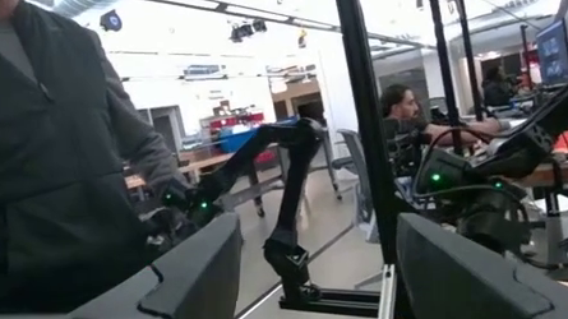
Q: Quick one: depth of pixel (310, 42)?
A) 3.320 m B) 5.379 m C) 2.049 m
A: B) 5.379 m
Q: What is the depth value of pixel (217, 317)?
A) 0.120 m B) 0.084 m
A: B) 0.084 m
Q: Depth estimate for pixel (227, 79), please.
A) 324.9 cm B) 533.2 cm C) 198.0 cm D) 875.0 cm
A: B) 533.2 cm
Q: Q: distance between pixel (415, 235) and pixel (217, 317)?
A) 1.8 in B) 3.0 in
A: A) 1.8 in
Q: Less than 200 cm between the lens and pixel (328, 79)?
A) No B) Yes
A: A) No
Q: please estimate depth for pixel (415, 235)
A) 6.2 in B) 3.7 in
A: B) 3.7 in
